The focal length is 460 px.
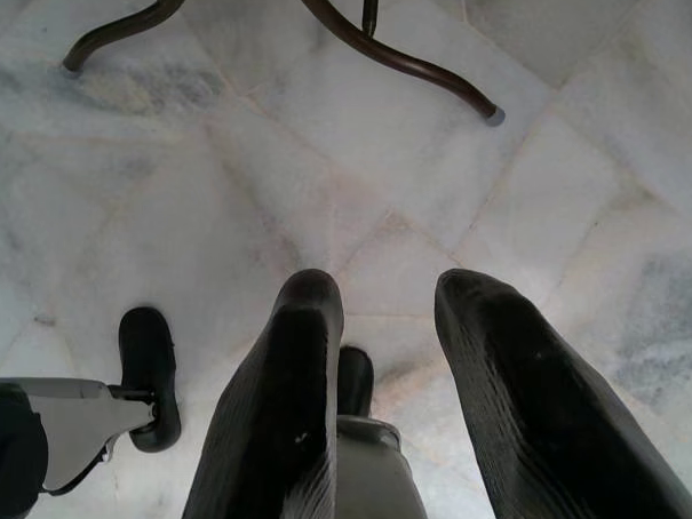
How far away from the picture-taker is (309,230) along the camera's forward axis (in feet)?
2.223

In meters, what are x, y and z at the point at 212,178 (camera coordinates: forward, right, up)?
(0.685, -0.200, 0.120)

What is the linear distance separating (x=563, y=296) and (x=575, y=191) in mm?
158

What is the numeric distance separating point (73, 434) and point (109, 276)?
316 millimetres

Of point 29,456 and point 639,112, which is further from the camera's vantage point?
point 639,112

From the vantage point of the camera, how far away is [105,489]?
64.1 cm

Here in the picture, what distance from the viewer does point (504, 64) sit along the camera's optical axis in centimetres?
70.5

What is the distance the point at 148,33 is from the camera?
70.7cm

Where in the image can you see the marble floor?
[569,122]

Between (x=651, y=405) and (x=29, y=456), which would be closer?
(x=29, y=456)

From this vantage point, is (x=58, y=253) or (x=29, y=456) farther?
(x=58, y=253)

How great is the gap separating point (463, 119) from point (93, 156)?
56.3cm

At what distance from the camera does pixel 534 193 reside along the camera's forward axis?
0.684 metres

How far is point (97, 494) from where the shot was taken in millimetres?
641

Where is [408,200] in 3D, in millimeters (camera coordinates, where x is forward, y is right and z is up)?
(681, 93, 86)

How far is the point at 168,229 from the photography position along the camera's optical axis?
678 mm

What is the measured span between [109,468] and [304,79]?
63.0cm

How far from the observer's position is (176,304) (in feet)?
2.191
